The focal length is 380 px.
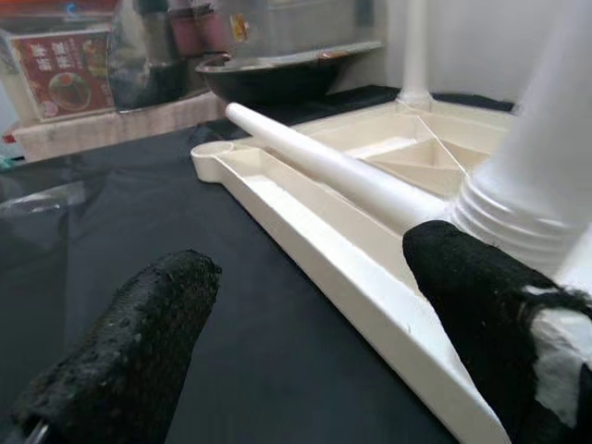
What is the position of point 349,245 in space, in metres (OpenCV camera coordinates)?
(0.038, 0.019, 0.295)

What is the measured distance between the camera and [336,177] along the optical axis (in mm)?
309

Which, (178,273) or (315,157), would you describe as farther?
(315,157)

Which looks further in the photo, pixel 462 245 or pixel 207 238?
pixel 207 238

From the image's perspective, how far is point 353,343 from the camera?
0.224 meters

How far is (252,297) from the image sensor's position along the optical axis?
0.269 metres

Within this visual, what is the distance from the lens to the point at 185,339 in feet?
0.259

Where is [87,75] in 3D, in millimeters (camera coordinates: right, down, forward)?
(-527, -362, 930)

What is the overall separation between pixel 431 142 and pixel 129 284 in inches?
15.87

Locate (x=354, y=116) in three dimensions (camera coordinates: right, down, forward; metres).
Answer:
(0.075, -0.145, 0.521)

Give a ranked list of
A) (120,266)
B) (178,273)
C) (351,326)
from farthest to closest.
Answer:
(120,266) → (351,326) → (178,273)

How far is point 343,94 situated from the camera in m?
0.810

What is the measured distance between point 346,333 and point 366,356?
21mm

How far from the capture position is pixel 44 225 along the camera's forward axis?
41.2 cm

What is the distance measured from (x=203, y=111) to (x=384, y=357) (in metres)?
0.975

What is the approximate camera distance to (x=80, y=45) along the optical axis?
2.961ft

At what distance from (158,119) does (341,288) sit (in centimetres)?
92.5

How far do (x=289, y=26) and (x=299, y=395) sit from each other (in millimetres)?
692

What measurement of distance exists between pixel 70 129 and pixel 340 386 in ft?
3.268

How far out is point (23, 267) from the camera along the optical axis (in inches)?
13.38

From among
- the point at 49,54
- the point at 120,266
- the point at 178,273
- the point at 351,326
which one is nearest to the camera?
the point at 178,273

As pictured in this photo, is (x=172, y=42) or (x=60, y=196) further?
(x=172, y=42)

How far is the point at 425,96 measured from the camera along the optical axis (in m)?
0.562
